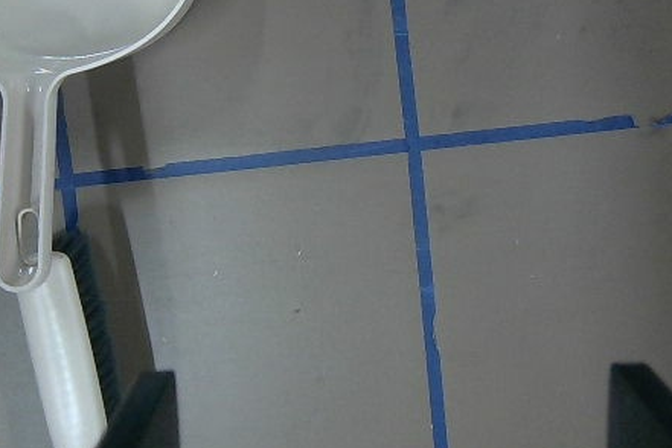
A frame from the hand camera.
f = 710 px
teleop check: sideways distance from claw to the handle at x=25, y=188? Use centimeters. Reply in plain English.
20.1 cm left to line up with the handle at x=25, y=188.
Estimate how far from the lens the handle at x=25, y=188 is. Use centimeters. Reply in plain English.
42.3 cm.
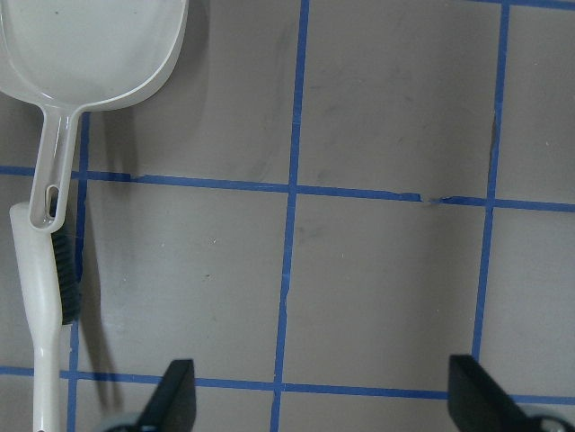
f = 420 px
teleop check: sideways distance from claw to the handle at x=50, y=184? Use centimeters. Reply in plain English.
24.8 cm left to line up with the handle at x=50, y=184.
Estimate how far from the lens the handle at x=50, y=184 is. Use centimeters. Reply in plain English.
40.8 cm.
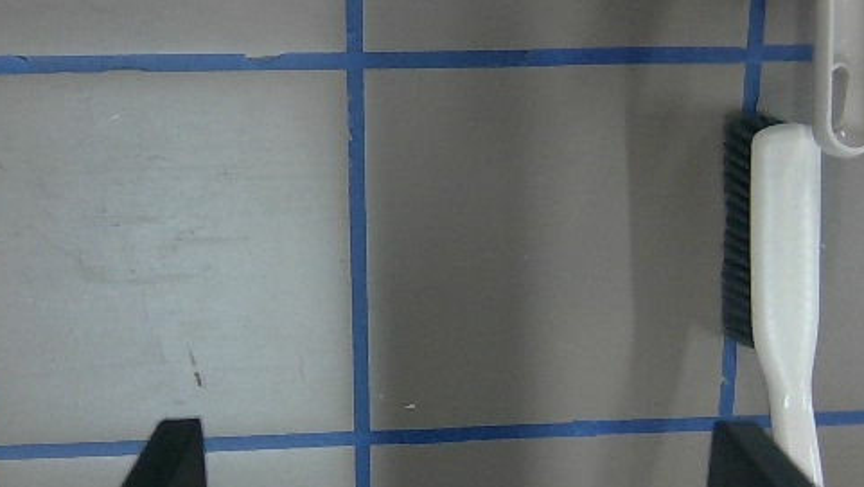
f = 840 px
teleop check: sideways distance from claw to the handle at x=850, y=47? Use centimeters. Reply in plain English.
21.5 cm right to line up with the handle at x=850, y=47.
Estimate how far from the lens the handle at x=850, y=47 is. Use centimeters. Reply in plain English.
43.1 cm.
